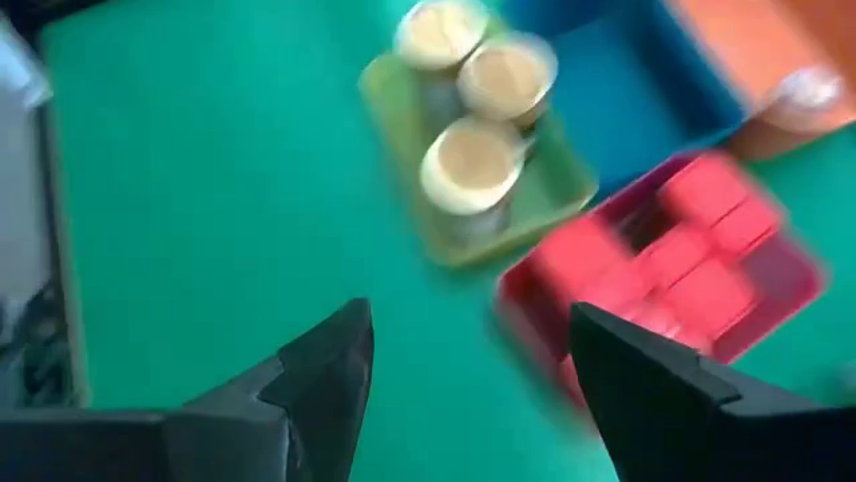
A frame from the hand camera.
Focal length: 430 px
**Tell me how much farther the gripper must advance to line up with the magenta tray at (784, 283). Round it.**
Still 0.15 metres.

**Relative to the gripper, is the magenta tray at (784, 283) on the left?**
nope

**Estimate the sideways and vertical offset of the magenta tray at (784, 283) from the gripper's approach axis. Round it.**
The gripper should go 0.21 metres to the right and 0.06 metres down.

